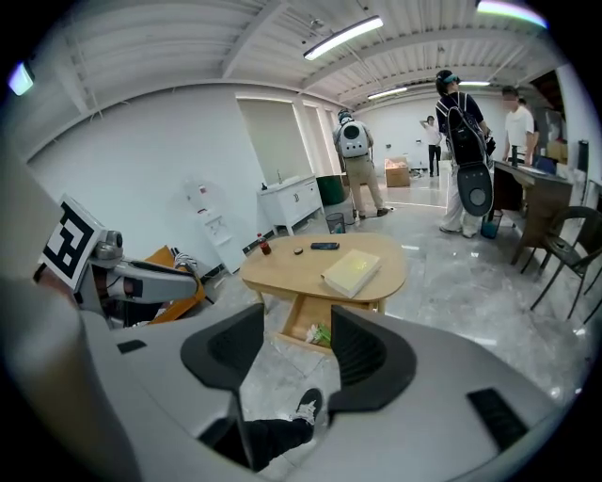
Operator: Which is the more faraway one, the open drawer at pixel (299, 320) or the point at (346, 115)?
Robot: The point at (346, 115) is further.
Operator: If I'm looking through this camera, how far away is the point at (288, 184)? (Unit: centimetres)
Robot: The camera is 201.6 centimetres from the point at (288, 184).
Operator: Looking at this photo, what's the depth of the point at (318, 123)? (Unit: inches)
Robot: Approximately 130.9 inches.
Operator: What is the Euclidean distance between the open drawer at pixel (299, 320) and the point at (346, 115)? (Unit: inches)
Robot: Looks like 89.2 inches.
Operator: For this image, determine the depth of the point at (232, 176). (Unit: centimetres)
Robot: It's about 188.8 centimetres away.
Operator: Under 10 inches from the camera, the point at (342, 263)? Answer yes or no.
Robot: No
